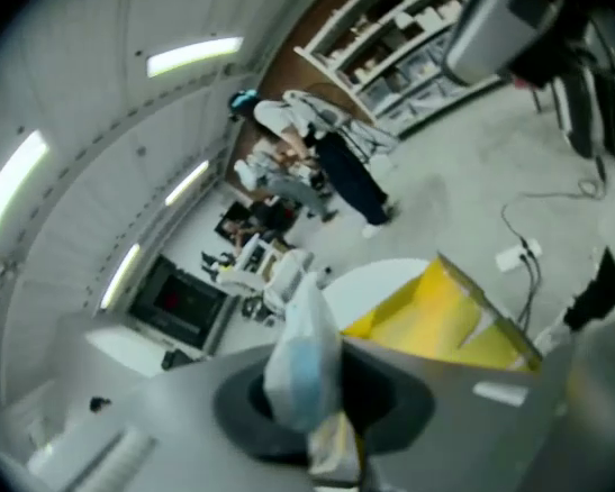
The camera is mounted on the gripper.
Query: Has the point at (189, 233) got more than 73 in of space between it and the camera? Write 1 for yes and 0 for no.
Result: 1
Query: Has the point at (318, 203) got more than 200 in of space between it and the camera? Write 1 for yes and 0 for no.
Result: 0
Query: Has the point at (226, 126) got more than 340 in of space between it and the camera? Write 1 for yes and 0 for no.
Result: 0
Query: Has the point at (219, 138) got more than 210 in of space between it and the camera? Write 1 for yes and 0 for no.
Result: 0
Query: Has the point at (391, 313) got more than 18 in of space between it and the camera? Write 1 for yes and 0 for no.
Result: 0
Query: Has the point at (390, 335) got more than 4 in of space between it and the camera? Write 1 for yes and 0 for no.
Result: 1
